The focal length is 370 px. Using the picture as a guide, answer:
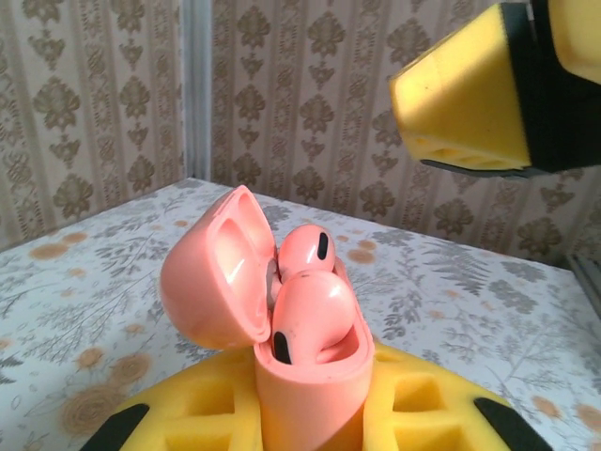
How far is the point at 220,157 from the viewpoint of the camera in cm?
79.9

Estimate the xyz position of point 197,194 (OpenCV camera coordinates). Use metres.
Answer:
(-0.197, -0.058, 0.680)

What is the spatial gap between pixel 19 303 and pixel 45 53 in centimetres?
32.7

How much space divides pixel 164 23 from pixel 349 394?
2.453ft

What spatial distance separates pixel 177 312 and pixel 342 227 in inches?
22.10

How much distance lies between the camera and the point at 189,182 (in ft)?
2.402

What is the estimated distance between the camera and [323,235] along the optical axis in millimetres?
95

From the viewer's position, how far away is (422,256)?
0.549 metres

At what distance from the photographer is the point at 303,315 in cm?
6.1

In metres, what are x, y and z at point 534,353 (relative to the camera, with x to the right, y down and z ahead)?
(0.243, 0.134, 0.380)

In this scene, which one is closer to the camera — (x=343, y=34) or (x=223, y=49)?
(x=343, y=34)

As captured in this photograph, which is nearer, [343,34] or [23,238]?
[23,238]

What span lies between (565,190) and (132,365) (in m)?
0.644

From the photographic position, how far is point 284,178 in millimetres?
758

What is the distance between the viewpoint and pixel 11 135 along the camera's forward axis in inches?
18.08

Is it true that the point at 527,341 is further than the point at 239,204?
Yes

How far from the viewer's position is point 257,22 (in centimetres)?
66.1
